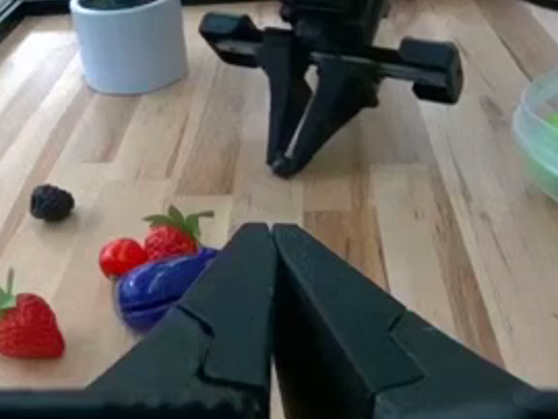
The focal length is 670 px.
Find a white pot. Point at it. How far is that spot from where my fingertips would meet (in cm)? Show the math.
Where the fingertips would meet: pixel (282, 260), depth ≈ 11.0 cm
White pot: pixel (129, 40), depth ≈ 55.6 cm
Ahead = object depth − fingertip depth = 55.6 − 11.0 = 44.6 cm
Right of the fingertips ≈ -8.6 cm
Down from the fingertips ≈ -10.5 cm
Straight-line distance = √(ahead² + right² + down²) = √(44.6² + (-8.6)² + (-10.5)²) = 46.6 cm
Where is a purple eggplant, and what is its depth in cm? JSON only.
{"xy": [153, 287], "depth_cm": 33.2}
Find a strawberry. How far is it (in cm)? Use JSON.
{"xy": [15, 318], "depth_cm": 31.6}
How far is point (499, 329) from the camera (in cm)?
30.5
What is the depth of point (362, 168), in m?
0.422
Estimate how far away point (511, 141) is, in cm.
43.2
